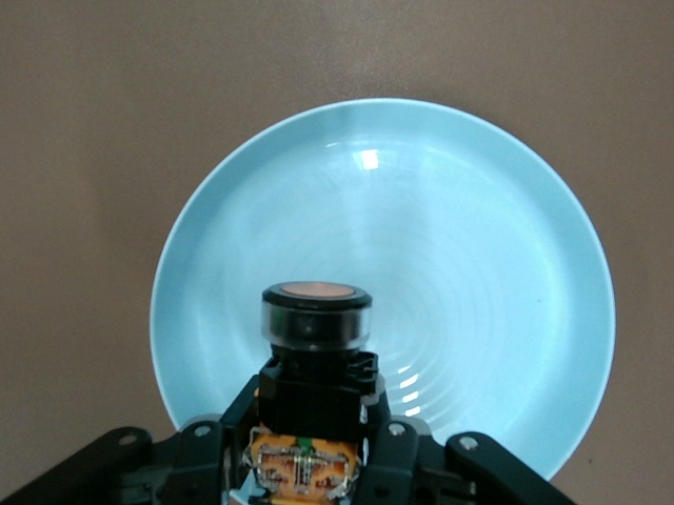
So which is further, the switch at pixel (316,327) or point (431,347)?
point (431,347)
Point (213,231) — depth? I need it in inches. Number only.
6.7
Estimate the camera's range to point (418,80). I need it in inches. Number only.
6.7
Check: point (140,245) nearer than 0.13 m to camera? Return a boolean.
false
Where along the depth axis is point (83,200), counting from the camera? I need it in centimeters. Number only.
17.8
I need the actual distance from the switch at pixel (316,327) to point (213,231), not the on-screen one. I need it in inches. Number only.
3.0
